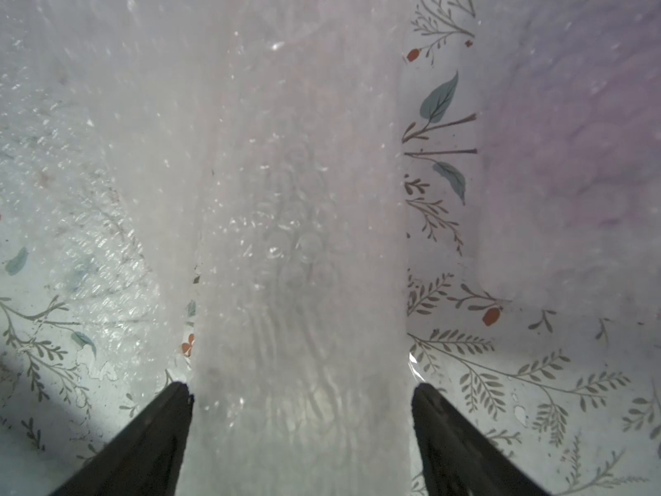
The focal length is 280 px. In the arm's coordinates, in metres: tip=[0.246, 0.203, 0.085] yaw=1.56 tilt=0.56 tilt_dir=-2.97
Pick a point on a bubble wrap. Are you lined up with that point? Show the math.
Bubble wrap: at (589, 71)
Spot straight below the gripper: (316, 344)
Offset right in the picture ≈ 0.159 m
Offset up in the picture ≈ 0.150 m
Picture right, in the arm's axes = (cos(yaw), sin(yaw)) = (cos(1.56), sin(1.56)) = (0.011, 1.000)
Picture up, in the arm's axes = (-sin(yaw), cos(yaw)) = (-1.000, 0.011)
Move = offset right × picture right + offset up × picture up = 0.159 × (0.011, 1.000) + 0.150 × (-1.000, 0.011) = (-0.148, 0.161) m
Goal = tip + move = (0.246, 0.203) + (-0.148, 0.161) = (0.098, 0.364) m
Length of the move = √((-0.148)² + 0.161²) = 0.219 m
Lined up (within 0.02 m)? 0.219 ≥ 0.02, so no
